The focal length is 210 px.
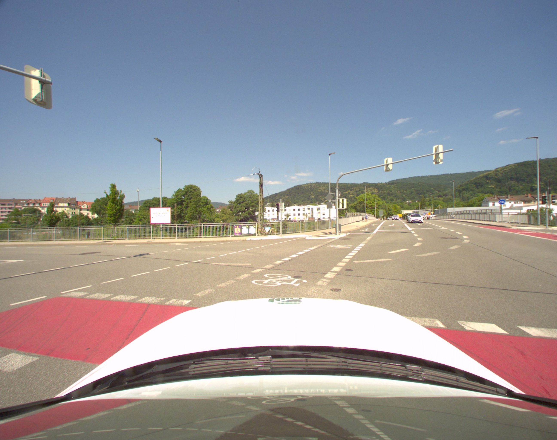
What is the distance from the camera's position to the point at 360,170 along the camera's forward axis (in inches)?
671

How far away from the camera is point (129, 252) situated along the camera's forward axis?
11320 millimetres

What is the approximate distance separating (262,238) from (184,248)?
6.85 m

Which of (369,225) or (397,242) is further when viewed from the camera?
(369,225)

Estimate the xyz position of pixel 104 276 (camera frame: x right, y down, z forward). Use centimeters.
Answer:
(-530, 169, 621)

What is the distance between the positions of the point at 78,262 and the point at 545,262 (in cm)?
1650

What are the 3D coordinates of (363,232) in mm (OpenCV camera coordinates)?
(8093, 1335, 20823)

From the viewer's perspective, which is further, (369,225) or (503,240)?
(369,225)

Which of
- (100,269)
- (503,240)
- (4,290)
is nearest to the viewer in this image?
(4,290)

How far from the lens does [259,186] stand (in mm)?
29149

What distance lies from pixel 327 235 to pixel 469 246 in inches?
365

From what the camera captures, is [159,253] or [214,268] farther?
[159,253]

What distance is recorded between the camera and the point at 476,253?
26.2ft

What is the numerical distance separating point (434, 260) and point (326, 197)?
12.4 m

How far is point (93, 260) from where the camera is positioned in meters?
8.98

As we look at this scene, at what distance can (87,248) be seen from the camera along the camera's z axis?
46.3 feet

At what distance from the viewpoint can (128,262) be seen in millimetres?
8181

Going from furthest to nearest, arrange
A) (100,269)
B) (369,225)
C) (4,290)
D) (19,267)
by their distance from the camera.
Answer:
(369,225) → (19,267) → (100,269) → (4,290)

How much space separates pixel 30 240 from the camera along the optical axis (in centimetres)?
2089

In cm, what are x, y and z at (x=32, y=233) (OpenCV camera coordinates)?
(-2433, 143, 2032)

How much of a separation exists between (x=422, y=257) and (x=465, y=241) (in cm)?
683

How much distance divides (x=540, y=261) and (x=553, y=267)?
92 cm

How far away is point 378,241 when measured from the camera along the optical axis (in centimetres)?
1288
